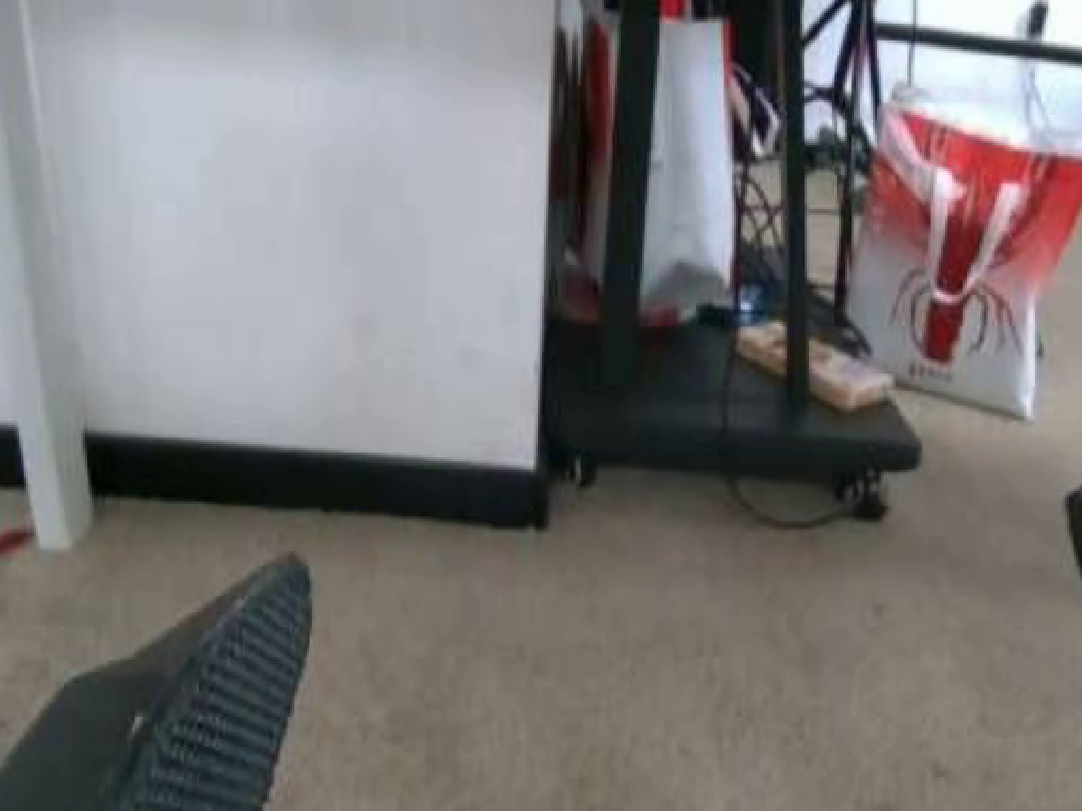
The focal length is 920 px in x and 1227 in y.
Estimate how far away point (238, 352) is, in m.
0.840
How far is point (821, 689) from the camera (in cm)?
75.7
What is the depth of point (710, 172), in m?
1.040
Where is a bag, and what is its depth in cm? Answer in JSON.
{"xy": [979, 194], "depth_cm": 122.6}
